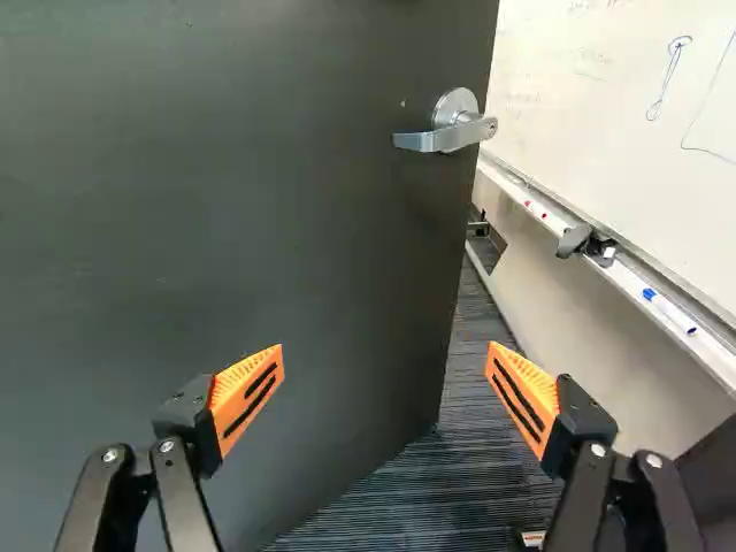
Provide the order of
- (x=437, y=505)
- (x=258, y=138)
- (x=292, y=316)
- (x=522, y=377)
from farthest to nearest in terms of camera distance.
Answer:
(x=437, y=505) → (x=292, y=316) → (x=258, y=138) → (x=522, y=377)

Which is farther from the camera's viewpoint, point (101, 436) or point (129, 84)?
point (101, 436)

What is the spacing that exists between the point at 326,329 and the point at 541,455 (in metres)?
0.39

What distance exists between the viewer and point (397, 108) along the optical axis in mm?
363

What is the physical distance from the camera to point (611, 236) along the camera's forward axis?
67.5 centimetres

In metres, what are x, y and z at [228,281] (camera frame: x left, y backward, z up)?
(0.187, -0.343, 0.008)

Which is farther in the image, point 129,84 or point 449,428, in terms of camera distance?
point 449,428

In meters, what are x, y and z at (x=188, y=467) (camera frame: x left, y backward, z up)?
(0.067, -0.096, -0.064)

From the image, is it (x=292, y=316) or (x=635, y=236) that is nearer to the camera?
(x=292, y=316)

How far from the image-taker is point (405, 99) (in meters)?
0.36

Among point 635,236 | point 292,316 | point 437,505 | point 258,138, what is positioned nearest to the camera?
point 258,138

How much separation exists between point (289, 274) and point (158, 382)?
0.22 metres

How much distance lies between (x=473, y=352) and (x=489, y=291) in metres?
0.49

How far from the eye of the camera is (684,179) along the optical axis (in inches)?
20.11

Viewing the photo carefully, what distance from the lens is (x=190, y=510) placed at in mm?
83

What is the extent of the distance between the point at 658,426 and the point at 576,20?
1109mm

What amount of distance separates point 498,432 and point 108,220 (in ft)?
3.92

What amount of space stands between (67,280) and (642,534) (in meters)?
0.43

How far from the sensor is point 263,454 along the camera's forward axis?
546 mm

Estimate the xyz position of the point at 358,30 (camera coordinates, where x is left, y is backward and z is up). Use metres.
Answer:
(0.021, -0.295, 0.281)

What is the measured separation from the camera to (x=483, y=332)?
140.4cm

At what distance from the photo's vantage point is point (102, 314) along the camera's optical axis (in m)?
0.28

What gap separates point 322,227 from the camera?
0.38 meters
